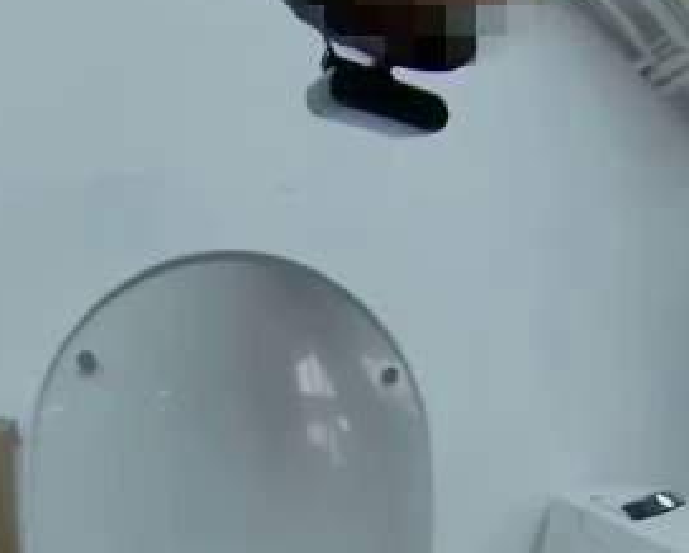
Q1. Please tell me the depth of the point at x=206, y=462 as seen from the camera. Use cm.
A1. about 26.6 cm

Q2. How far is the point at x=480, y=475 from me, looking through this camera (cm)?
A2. about 66.5 cm

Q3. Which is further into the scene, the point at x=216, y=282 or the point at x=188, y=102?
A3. the point at x=188, y=102

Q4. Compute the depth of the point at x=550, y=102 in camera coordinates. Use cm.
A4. about 122.0 cm

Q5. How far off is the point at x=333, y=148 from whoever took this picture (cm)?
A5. about 73.5 cm

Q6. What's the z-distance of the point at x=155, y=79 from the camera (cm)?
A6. about 63.0 cm

